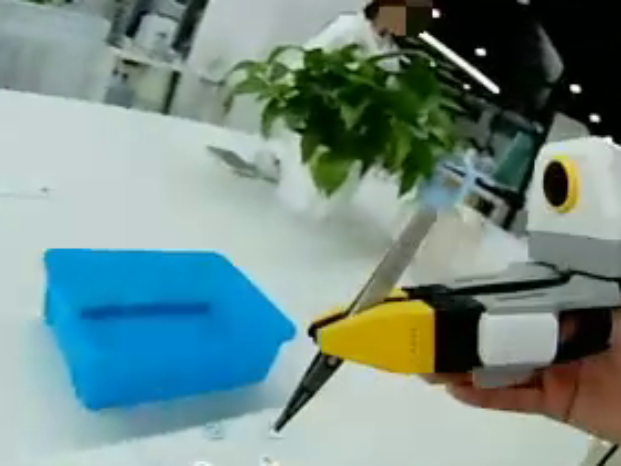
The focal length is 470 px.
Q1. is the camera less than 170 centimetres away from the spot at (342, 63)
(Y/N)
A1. Y

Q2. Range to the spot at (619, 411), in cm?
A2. 18.6 centimetres

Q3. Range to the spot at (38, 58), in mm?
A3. 1298 millimetres

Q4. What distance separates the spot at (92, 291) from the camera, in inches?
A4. 13.4 inches

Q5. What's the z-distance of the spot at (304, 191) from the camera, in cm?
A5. 82.2 centimetres

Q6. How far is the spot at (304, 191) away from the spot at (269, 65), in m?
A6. 0.235 metres

